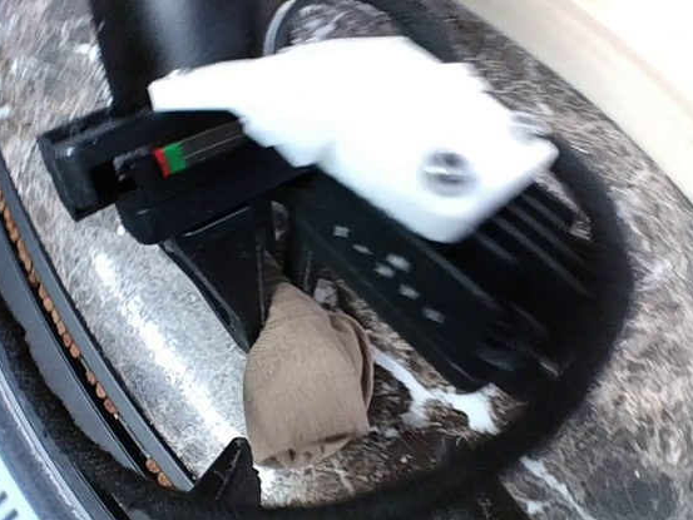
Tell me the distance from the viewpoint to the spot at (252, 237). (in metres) 0.114 metres.
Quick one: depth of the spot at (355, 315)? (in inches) 7.2 inches.
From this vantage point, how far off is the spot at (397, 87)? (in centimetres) 6.8 centimetres.
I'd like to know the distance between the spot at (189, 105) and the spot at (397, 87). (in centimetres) 4.2 centimetres.
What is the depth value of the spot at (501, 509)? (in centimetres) 6.4 centimetres.
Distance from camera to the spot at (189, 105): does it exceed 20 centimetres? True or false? False.
